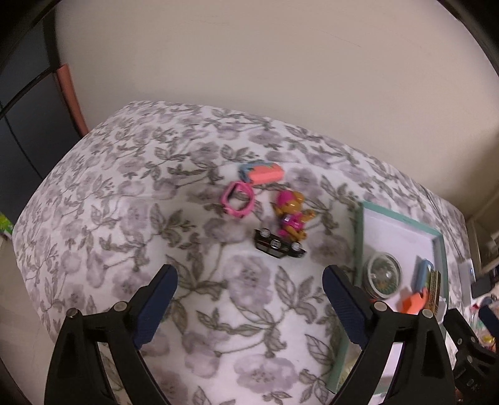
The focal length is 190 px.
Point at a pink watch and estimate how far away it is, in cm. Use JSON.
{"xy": [236, 186], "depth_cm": 31.5}
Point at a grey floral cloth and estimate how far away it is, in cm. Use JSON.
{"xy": [248, 328], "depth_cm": 20.7}
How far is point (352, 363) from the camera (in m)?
0.168
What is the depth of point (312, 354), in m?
0.186
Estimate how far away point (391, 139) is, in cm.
35.1
